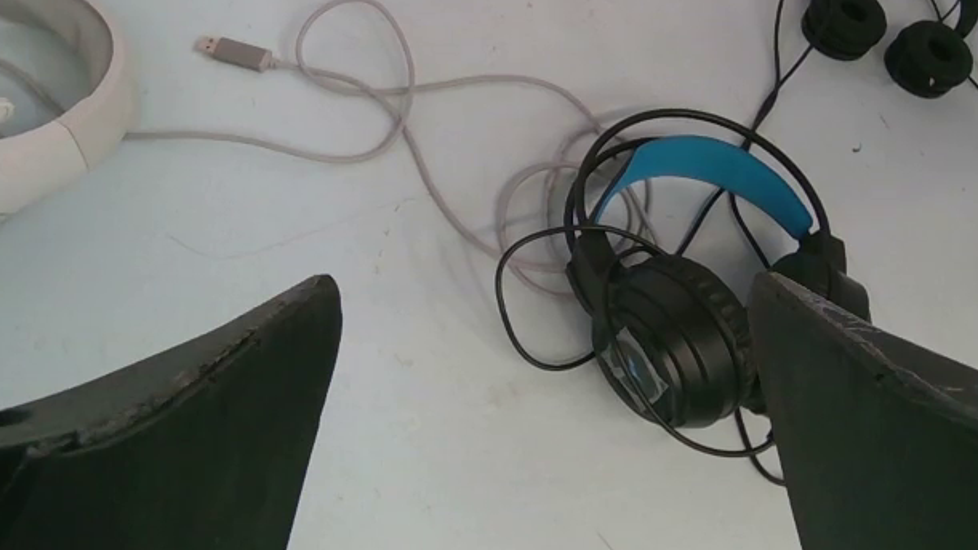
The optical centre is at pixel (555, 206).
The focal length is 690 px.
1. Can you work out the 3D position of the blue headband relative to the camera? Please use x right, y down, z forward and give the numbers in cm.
(9.8, -3.5, 49.0)
